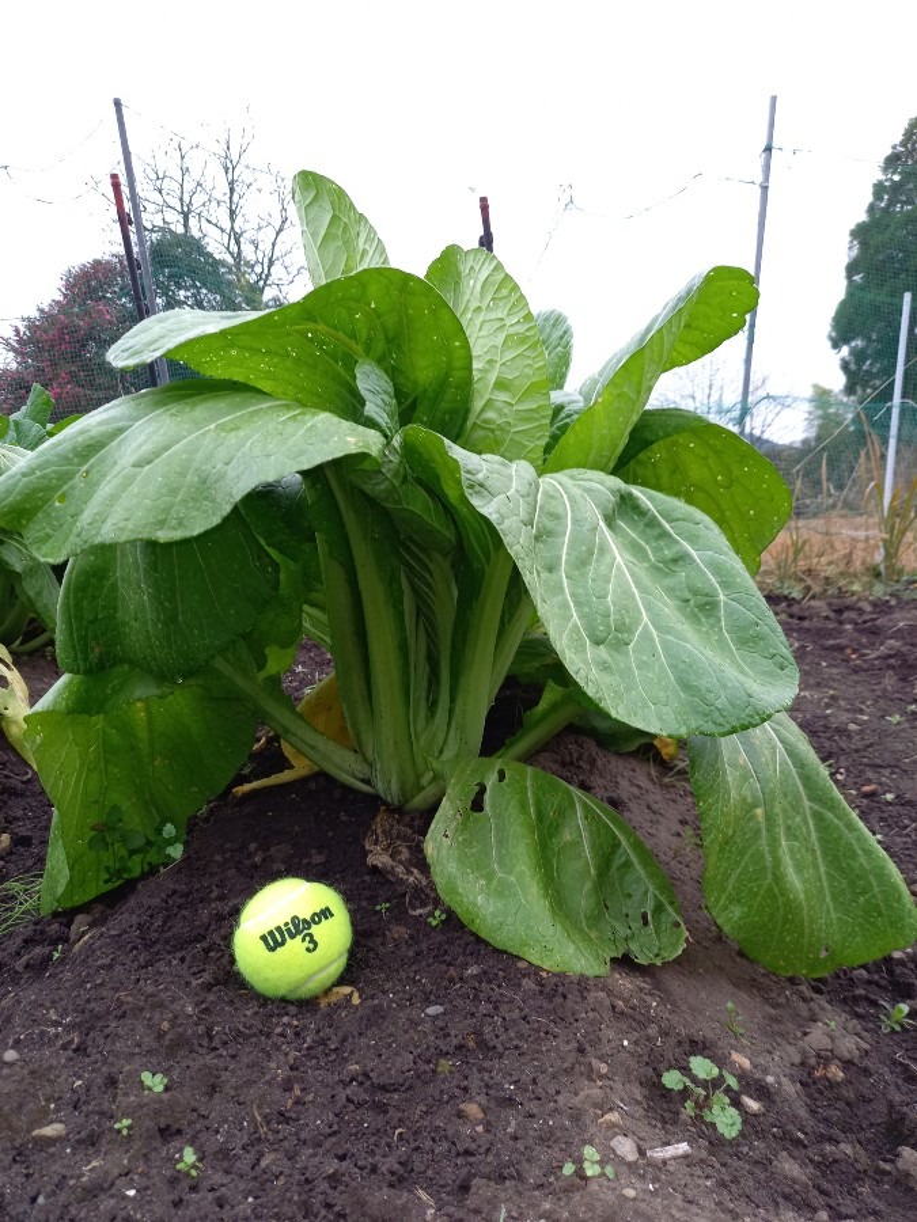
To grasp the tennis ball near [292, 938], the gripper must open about sixty-seven millimetres.
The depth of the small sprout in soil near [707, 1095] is five hundred forty-eight millimetres.
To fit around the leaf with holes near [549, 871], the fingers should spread one hundred millimetres.
